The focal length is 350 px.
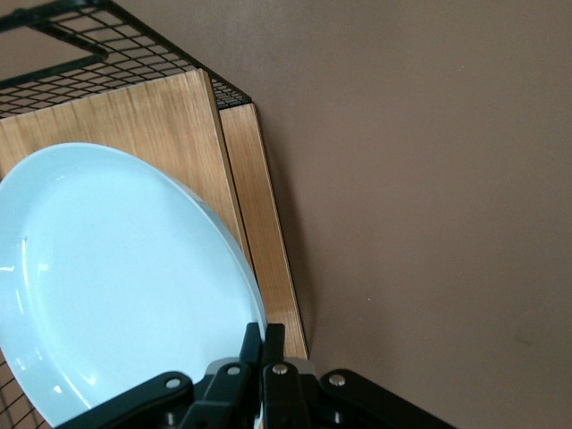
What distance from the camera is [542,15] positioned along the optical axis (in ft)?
1.031

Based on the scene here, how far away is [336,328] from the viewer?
1.299ft

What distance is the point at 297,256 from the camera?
1.254ft

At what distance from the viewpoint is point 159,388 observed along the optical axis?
0.106 meters

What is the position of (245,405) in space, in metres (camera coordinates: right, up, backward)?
(-0.013, -0.058, -0.105)

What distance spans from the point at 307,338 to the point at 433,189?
0.717ft

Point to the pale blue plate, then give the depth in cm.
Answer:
(116, 276), 18.0 cm

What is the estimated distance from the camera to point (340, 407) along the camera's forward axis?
0.332ft

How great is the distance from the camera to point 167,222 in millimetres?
160

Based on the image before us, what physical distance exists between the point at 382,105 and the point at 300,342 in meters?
0.264

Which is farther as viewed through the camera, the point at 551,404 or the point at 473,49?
the point at 551,404

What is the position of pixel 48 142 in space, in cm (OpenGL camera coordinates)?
(-15.0, 4.6, -21.5)

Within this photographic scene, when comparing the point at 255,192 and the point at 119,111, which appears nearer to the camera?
the point at 119,111

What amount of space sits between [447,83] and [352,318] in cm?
26.5

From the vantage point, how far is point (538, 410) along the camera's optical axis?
1.283 ft

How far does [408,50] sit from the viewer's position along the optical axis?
331 mm

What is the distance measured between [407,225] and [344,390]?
0.285 m

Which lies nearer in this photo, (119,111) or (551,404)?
(119,111)
